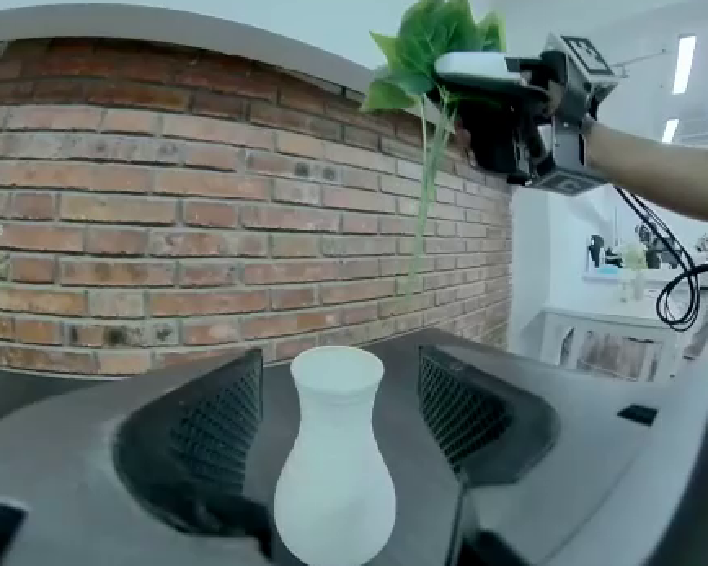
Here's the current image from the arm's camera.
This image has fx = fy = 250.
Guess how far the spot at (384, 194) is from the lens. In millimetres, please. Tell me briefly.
The depth is 665mm.
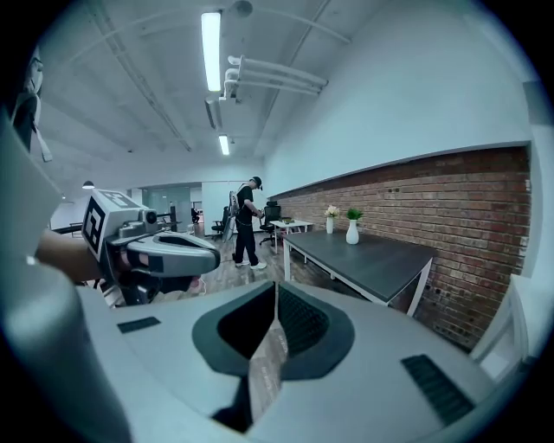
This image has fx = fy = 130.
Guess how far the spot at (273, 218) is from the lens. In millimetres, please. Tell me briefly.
The depth is 3872mm.
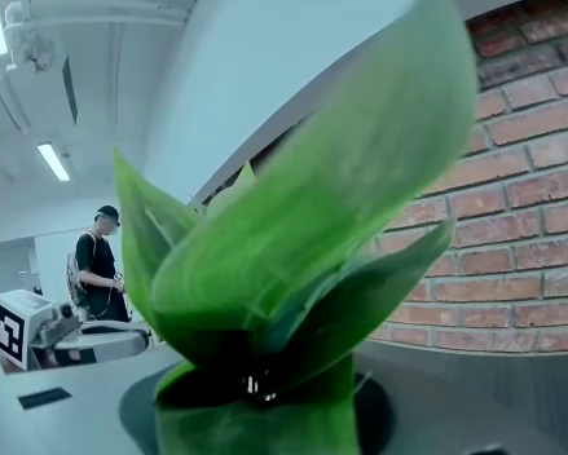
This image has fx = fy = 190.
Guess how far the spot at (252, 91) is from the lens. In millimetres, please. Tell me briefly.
The depth is 562mm.
